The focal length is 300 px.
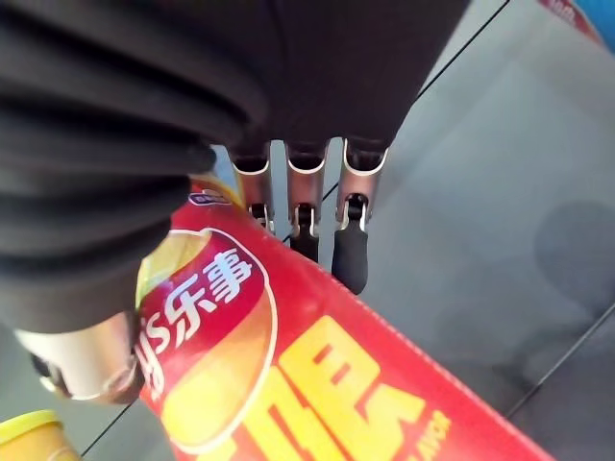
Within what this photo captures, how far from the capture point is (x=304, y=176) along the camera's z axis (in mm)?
115

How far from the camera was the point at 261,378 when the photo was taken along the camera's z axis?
0.226ft

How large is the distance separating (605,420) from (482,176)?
6.76 inches

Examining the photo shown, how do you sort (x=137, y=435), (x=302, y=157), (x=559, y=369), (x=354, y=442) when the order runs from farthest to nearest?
1. (x=137, y=435)
2. (x=559, y=369)
3. (x=302, y=157)
4. (x=354, y=442)

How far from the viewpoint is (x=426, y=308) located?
23.9 centimetres

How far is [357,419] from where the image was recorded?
65 millimetres

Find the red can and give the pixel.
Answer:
(287, 383)

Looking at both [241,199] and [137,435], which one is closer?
[241,199]

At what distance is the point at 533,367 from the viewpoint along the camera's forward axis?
0.720ft

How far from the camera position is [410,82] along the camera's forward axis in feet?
0.218

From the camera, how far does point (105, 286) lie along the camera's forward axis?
2.50 inches

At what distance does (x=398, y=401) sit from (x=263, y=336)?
0.033 meters

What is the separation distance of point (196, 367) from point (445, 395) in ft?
0.190

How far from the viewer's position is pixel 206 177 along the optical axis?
0.364 ft

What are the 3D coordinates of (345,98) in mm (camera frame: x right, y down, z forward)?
(12, -34, 69)

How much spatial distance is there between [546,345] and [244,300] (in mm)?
247

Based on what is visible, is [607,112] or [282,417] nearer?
[282,417]

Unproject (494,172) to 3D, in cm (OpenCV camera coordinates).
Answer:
(15.5, -5.6, 23.4)
